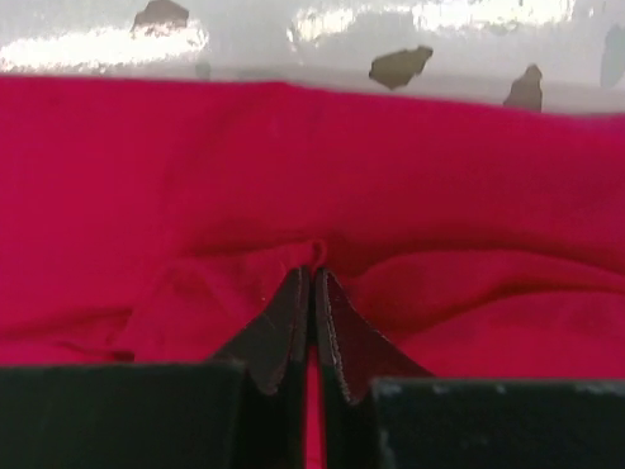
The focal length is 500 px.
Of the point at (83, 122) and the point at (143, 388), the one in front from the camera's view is the point at (143, 388).
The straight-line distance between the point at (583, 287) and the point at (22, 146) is 0.188 m.
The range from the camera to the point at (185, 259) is 0.169 m.
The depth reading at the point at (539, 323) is 0.160 m.
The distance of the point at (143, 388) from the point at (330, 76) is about 0.136 m.
